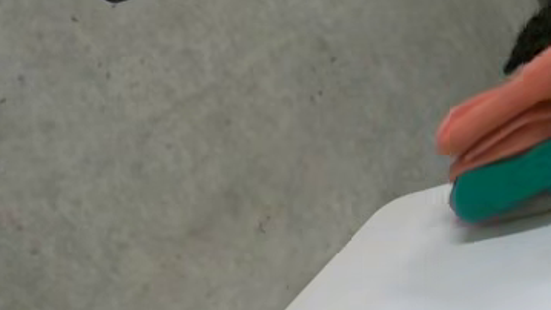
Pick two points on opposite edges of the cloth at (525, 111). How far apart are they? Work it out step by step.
Actual size ≈ 6.7 cm
Endpoints: (507, 81), (544, 140)
Size in the image = √((544 - 507)² + (140 - 81)²) = 70 px
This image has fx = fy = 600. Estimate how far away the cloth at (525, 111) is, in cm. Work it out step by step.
Depth = focal length × actual size / size in the image = 600 × 6.7 / 70 = 57.4 cm
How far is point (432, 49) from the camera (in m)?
1.219
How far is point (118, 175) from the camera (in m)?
0.684
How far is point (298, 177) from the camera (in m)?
0.876
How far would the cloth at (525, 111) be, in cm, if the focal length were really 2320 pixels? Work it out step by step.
Depth = focal length × actual size / size in the image = 2320 × 6.7 / 70 = 222.1 cm
